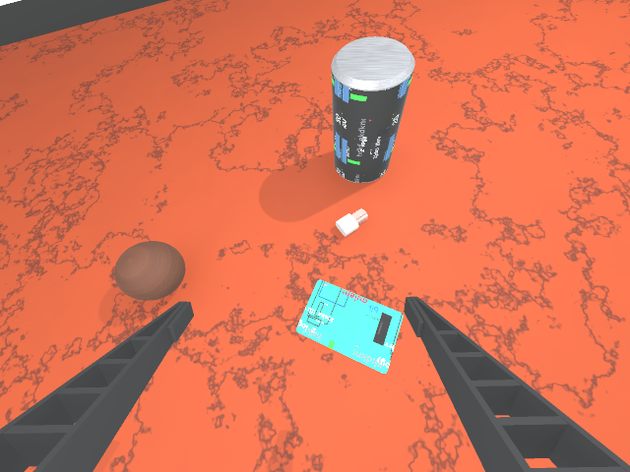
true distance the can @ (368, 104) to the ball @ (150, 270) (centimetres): 23
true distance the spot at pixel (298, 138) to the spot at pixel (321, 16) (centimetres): 31
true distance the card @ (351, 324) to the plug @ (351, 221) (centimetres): 10
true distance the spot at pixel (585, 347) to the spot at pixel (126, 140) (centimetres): 57
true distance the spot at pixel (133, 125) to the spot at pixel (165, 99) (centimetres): 7
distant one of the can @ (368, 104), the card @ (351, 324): card
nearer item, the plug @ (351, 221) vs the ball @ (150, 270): ball
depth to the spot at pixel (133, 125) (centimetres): 38
